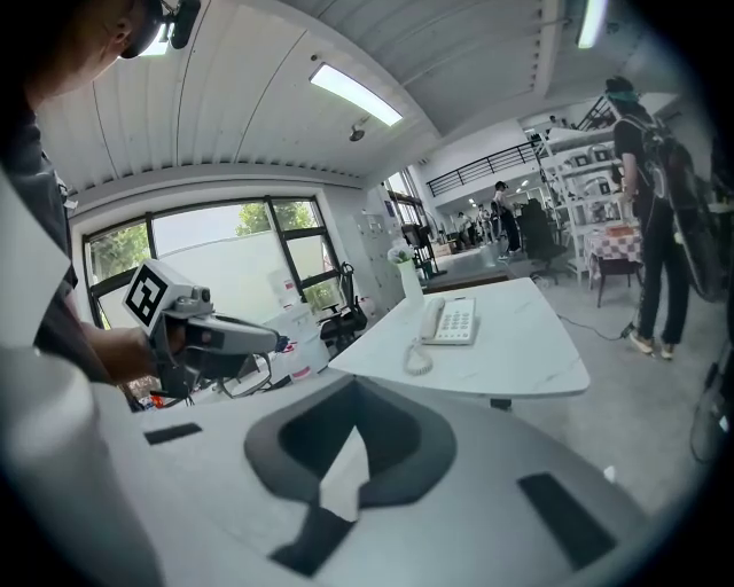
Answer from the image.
Give the depth of the telephone at pixel (458, 321) relative to the camera. (Unit: m) Number only.
0.49

Is pixel (418, 156) nearer to the point the photo was taken from than pixel (420, 352)?
No.

Estimate how far from the lens pixel (390, 269) is. (Unit: m) Number only.
3.11

Pixel (440, 154) and pixel (502, 306): which one is nearer to the camera?
pixel (502, 306)

What's the z-distance of pixel (354, 291) from the camera (m)? Number only.
3.24

Distance of pixel (381, 345) from the lens (m)? Number only.
0.62

What's the 3D distance the telephone at pixel (458, 321) to pixel (354, 291) (m)? Number only.
2.78

